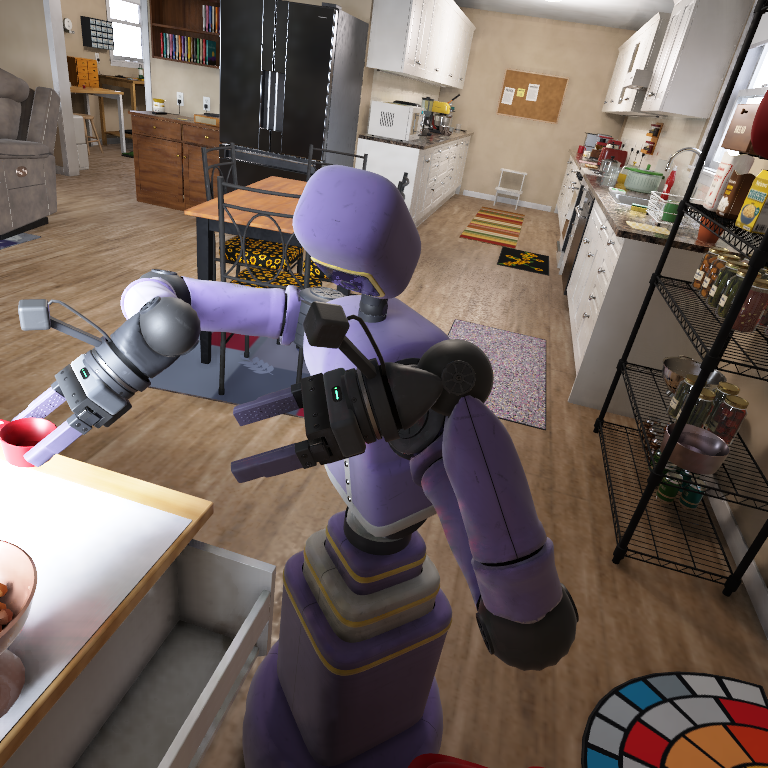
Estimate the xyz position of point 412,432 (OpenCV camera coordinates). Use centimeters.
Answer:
(3.2, 5.4, 61.4)

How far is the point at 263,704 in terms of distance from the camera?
112.2 centimetres

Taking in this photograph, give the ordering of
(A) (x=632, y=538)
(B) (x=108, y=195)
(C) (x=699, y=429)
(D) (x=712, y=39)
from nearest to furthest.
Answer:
(C) (x=699, y=429) < (A) (x=632, y=538) < (D) (x=712, y=39) < (B) (x=108, y=195)

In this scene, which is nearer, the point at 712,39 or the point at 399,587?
the point at 399,587

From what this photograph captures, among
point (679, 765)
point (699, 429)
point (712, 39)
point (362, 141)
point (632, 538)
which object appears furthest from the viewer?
point (362, 141)

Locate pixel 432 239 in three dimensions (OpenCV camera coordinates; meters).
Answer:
(0.508, -1.514, 5.778)

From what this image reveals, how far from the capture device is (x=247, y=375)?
105.79 inches

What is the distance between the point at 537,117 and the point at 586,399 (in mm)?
6552

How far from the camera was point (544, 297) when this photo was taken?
4544mm

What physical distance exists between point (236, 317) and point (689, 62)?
4.143 m

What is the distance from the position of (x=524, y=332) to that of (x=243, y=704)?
2.989 m

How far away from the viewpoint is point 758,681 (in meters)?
1.576

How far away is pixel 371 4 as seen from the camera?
4.529 meters

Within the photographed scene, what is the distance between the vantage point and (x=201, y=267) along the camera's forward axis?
2.489 m

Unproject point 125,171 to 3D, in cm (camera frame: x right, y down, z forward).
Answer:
(-307.9, -253.1, 656.9)

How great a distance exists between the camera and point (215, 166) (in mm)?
2817

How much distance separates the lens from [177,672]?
0.661 meters

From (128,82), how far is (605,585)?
847.9 cm

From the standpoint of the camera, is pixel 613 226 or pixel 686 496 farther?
pixel 613 226

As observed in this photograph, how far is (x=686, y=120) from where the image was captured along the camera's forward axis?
4333 millimetres

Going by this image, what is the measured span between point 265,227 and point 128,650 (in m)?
1.962

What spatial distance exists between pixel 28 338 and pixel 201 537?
5.472ft
